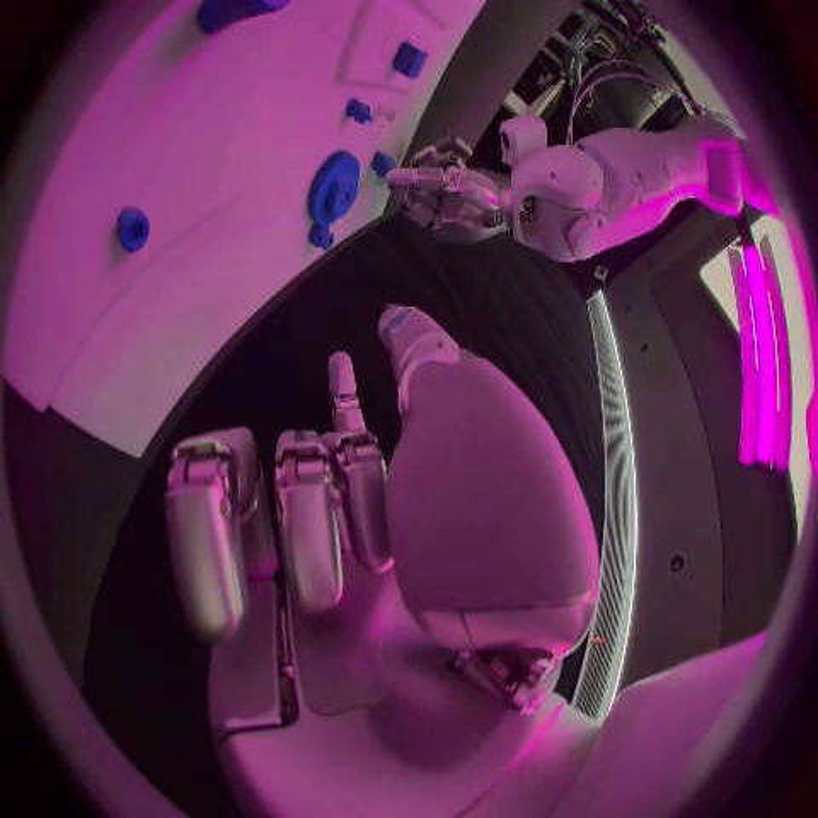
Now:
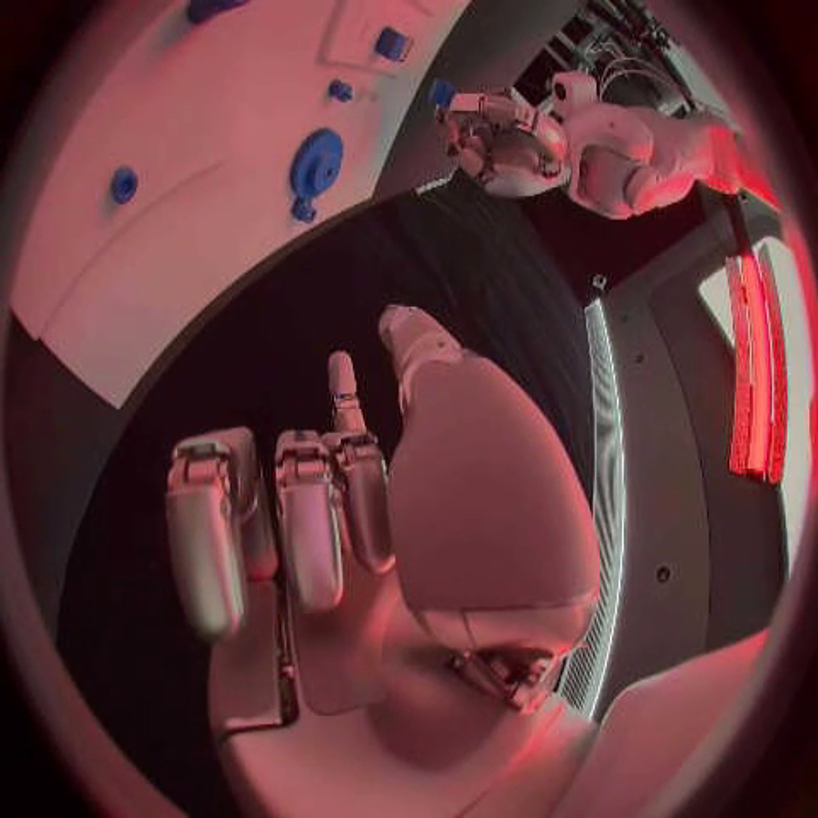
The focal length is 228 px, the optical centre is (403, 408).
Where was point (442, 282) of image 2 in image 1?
[447, 288]
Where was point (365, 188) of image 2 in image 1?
[378, 206]
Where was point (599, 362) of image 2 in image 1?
[604, 354]
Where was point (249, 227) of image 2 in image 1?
[267, 259]
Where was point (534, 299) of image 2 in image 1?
[538, 297]
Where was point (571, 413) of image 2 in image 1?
[580, 409]
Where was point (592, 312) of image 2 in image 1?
[594, 304]
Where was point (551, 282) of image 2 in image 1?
[553, 278]
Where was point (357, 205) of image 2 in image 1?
[369, 223]
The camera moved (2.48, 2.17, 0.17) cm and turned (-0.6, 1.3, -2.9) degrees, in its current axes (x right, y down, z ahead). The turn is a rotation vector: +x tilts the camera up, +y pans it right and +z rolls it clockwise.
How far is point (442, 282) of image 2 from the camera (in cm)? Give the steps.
Same point in image 1: (447, 288)
Lens distortion: too large to triangulate
Estimated depth ≈ 92.0 cm
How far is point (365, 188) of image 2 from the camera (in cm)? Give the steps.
Same point in image 1: (378, 206)
Lens distortion: too large to triangulate
Estimated depth ≈ 27.8 cm
